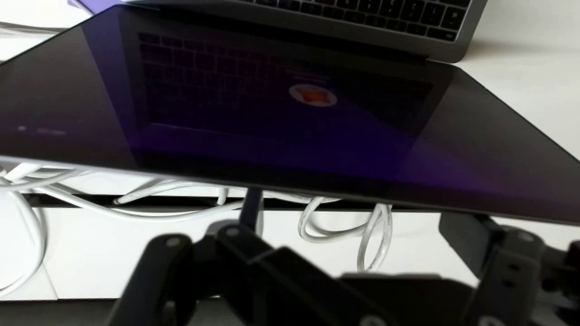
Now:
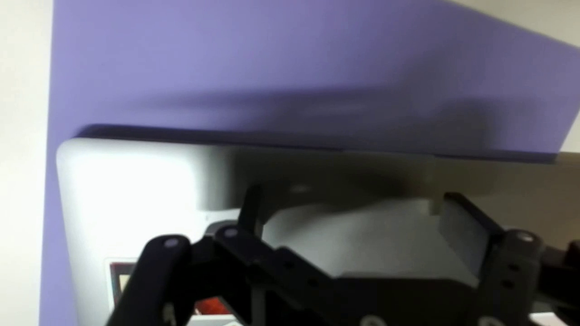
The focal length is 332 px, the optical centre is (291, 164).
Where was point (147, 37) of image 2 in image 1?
out of view
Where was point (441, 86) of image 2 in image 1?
out of view
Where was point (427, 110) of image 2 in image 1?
out of view
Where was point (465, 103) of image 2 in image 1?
out of view
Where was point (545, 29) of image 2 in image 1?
out of view
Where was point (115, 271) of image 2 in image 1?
out of view
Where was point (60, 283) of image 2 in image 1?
out of view
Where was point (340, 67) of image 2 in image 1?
out of view
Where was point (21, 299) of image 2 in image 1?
out of view
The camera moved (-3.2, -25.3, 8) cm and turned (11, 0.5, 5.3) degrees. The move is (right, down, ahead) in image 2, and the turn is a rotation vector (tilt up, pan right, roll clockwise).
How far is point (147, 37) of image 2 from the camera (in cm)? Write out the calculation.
Same point in image 1: out of view, so can't triangulate
Estimated depth ≈ 14.3 cm
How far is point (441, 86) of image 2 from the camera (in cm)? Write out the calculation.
Same point in image 1: out of view, so can't triangulate
Estimated depth ≈ 16.6 cm
